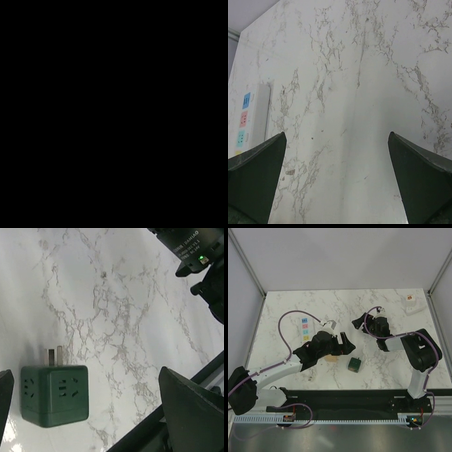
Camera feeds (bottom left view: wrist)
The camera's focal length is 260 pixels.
Should the TCP slide left or right to align with the green plug cube at pixel (55, 395)? Reply in plain English.
Left for the green plug cube at pixel (55, 395).
How far does the hand need to go straight ahead to be even with the green plug cube at pixel (55, 395)? Reply in plain English.
About 3.6cm, forward only.
